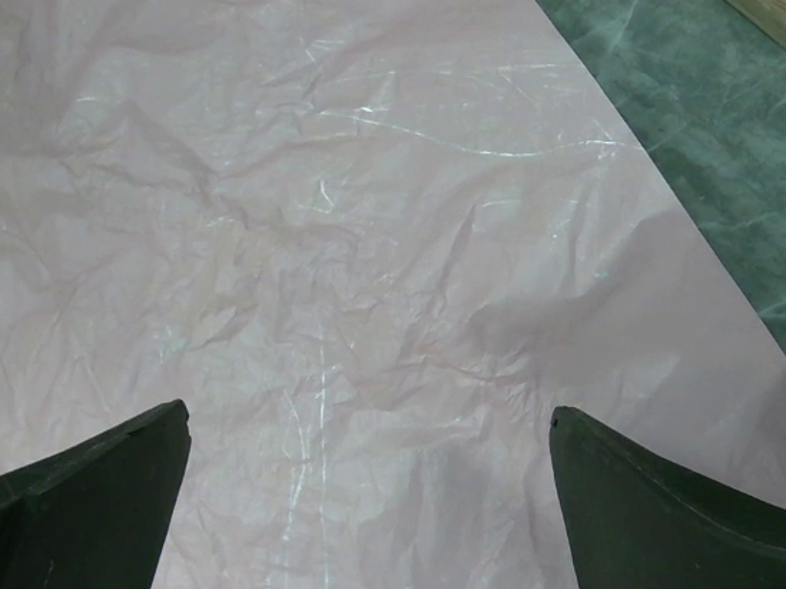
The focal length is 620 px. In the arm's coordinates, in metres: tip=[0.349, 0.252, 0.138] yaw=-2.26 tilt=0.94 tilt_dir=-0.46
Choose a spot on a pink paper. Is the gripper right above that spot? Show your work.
Pink paper: at (304, 214)
Where the gripper would land: (462, 394)
Offset right in the image: about -0.074 m
Offset up in the image: about 0.082 m
Image right, in the arm's axes = (cos(yaw), sin(yaw)) = (cos(-2.26), sin(-2.26)) = (-0.636, -0.772)
Image up, in the arm's axes = (-sin(yaw), cos(yaw)) = (0.772, -0.636)
Move = offset right * image right + offset up * image up = -0.074 * (-0.636, -0.772) + 0.082 * (0.772, -0.636) = (0.110, 0.005) m
New position = tip + move = (0.349, 0.252) + (0.110, 0.005) = (0.459, 0.257) m
Distance to move = sqrt(0.110^2 + 0.005^2) = 0.110 m
Lined up (within 0.02 m)? 0.110 >= 0.02, so no
